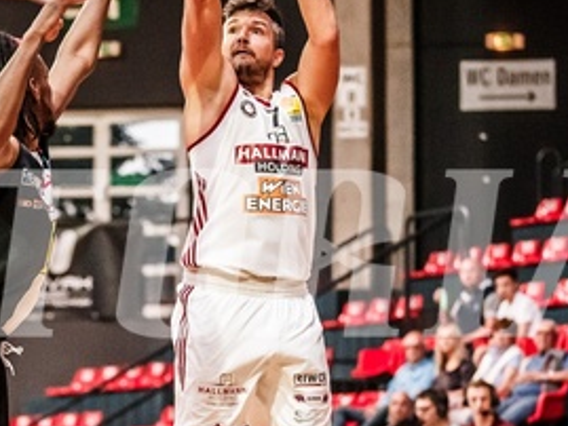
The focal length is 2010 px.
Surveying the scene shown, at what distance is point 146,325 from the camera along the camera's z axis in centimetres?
2029

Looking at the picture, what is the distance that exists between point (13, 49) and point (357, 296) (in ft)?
46.9

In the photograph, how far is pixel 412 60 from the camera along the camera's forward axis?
876 inches

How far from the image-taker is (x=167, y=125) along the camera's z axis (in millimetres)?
23182

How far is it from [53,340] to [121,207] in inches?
83.3

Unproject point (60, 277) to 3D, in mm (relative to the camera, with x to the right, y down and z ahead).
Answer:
(-2328, 669, 20793)

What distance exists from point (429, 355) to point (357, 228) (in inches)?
192

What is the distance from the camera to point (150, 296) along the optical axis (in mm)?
20631

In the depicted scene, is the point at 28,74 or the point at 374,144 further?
the point at 374,144

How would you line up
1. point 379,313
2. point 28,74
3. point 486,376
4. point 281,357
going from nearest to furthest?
point 28,74 → point 281,357 → point 486,376 → point 379,313

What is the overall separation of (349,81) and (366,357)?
184 inches

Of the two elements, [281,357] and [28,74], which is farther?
[281,357]

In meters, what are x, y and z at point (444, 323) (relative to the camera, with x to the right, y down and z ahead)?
(1.28, 0.89, 16.11)

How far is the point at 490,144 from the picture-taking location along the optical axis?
74.3ft

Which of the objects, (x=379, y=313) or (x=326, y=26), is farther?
(x=379, y=313)

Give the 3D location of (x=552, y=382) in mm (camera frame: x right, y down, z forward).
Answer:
(1863, 1183, 14033)

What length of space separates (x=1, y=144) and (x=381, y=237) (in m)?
16.0

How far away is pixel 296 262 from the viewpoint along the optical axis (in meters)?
6.37

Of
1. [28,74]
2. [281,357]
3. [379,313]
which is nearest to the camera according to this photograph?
[28,74]

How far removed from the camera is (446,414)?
13.5m

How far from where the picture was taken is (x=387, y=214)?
2143 cm

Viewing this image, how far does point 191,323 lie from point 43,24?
1.57 metres

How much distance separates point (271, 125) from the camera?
251 inches
